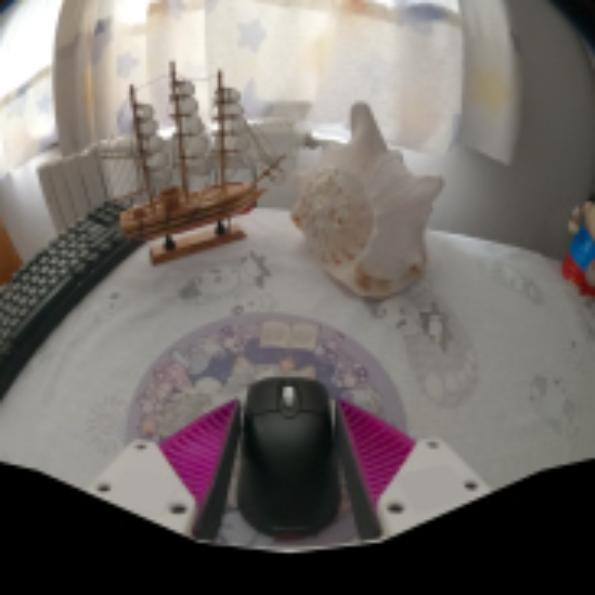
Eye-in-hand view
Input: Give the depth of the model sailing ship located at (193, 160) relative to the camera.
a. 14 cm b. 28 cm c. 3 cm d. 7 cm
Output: b
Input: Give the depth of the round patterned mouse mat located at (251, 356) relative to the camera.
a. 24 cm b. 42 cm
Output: a
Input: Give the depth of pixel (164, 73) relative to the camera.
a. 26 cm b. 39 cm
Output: b
